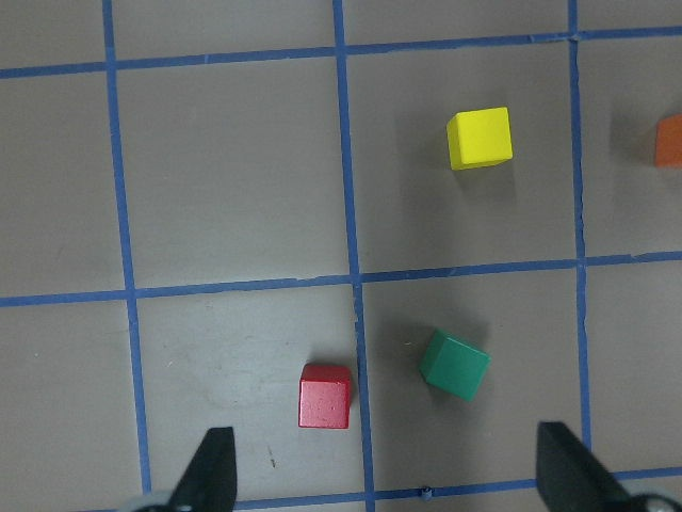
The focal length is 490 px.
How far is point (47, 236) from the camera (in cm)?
51.7
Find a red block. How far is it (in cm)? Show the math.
Location: (325, 384)
Endpoints: (323, 428), (325, 365)
Span in the image = √((325 - 323)² + (428 - 365)²) = 63 px
Physical span ≈ 6.5 cm
Distance = focal length × physical span / span in the image = 490 × 6.5 / 63 = 50.6 cm
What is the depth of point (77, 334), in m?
0.523
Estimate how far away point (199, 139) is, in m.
0.514
